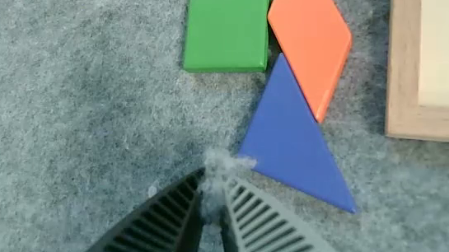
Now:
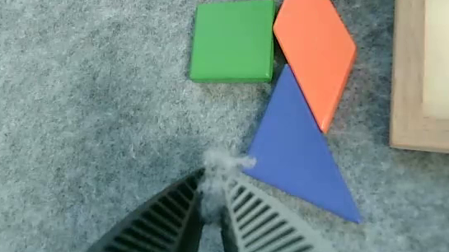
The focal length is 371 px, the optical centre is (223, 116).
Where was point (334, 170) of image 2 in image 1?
[329, 159]
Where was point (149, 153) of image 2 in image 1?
[143, 144]
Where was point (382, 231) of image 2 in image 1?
[377, 220]
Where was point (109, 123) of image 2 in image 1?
[102, 114]
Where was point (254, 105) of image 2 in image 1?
[249, 94]
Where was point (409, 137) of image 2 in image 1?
[404, 126]
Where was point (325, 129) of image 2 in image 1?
[320, 119]
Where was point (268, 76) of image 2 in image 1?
[262, 65]
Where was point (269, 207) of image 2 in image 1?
on the gripper
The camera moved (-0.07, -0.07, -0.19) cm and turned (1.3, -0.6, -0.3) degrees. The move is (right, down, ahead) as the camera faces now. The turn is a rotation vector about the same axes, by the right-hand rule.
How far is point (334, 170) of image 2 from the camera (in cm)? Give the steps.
Match in image 1: (329, 159)
Lens distortion: small
Without the rotation = (329, 159) rotated by (-1.3, 0.6, 0.3) degrees = (333, 168)
Parallax in y = 168 − 170 = -2 px, too small to triangulate
Depth ≈ 13.4 cm
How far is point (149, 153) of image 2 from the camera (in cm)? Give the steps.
Match in image 1: (143, 144)
Lens distortion: small
Without the rotation = (143, 144) rotated by (-1.3, 0.6, 0.3) degrees = (147, 152)
Parallax in x = 147 − 149 = -2 px, too small to triangulate
Depth ≈ 17.2 cm
